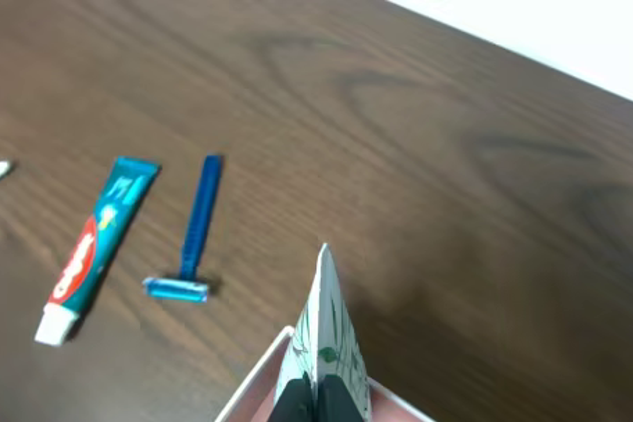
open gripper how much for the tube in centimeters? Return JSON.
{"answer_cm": 2.3}
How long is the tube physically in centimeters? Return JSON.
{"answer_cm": 14.7}
